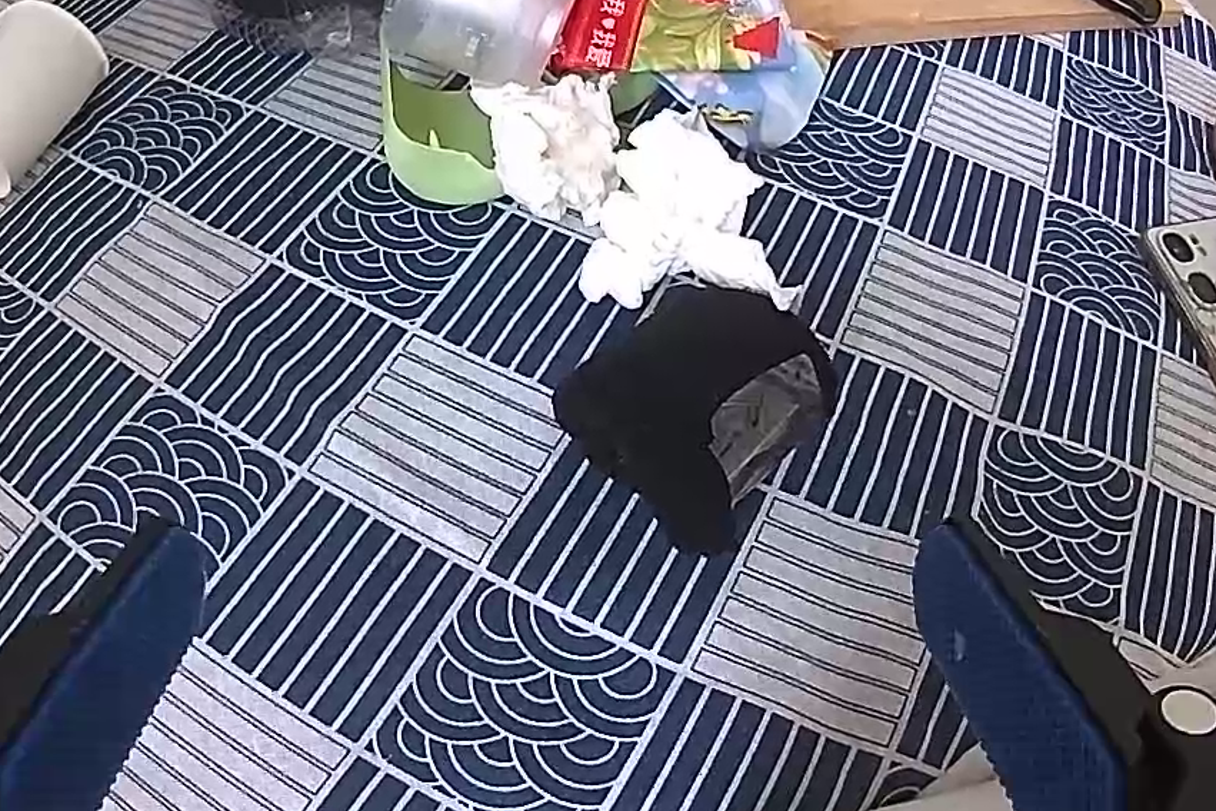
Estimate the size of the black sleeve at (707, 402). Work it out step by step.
True size ~ 6.9 cm
Endpoints: (630, 327), (776, 470)
Size in the image = sqrt((776 - 630)**2 + (470 - 327)**2) = 204 px
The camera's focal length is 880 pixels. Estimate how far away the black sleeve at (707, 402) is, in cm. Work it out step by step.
Distance = focal length * true size / size in the image = 880 * 6.9 / 204 = 29.8 cm
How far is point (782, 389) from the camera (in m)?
0.278
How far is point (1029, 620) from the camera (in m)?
0.082
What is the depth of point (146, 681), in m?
0.087
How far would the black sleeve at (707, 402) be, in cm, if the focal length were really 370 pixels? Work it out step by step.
Distance = focal length * true size / size in the image = 370 * 6.9 / 204 = 12.5 cm
